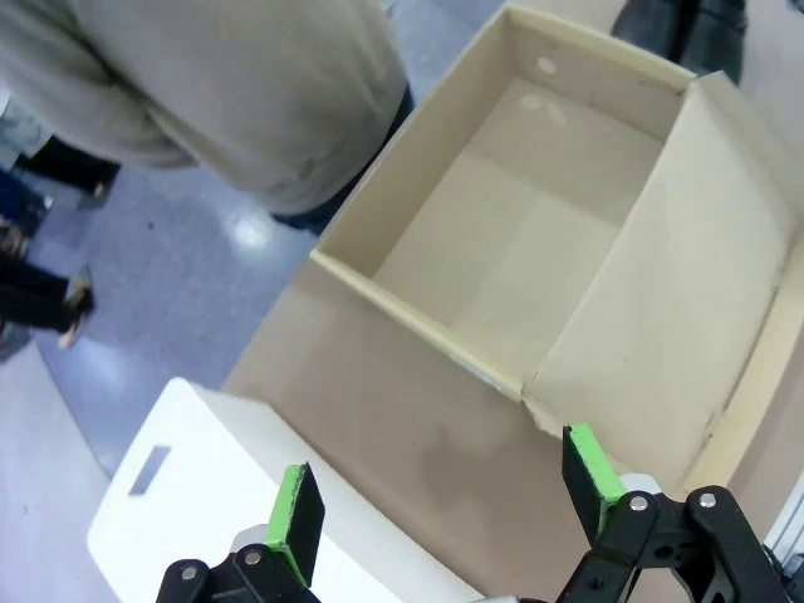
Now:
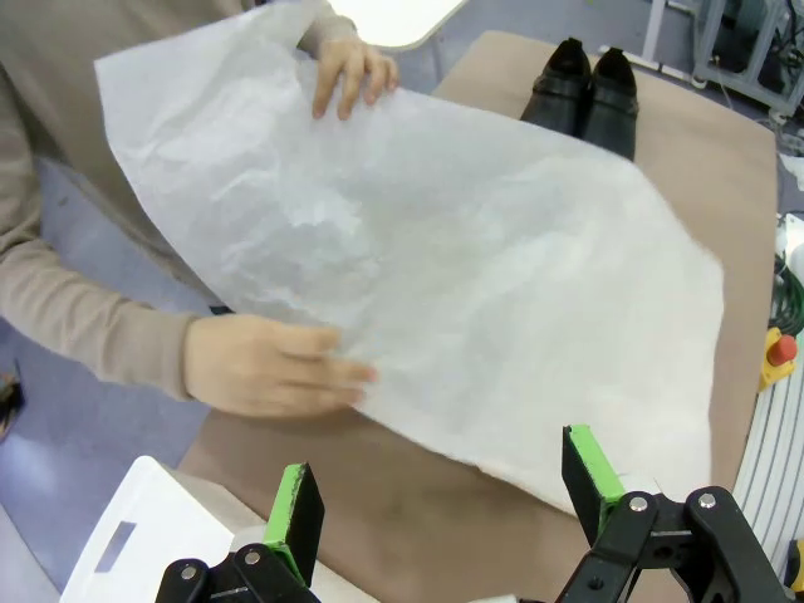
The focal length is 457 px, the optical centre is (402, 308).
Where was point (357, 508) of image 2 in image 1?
[407, 440]
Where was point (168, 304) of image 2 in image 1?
[241, 205]
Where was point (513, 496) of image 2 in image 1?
hidden
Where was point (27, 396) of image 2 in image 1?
[97, 300]
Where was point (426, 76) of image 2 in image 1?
out of view
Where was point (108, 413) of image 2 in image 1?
[178, 315]
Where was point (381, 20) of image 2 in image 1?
out of view
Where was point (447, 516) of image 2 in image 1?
[503, 461]
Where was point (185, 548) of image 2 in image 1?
[224, 470]
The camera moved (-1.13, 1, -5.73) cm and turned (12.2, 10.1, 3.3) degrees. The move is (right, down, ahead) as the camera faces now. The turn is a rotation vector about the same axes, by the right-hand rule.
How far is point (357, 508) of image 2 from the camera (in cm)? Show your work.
Match in image 1: (407, 440)
Lens distortion: too large to triangulate
Estimated depth ≈ 45.9 cm
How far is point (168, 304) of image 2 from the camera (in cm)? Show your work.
Match in image 1: (241, 205)
Lens distortion: too large to triangulate
Estimated depth ≈ 176.7 cm
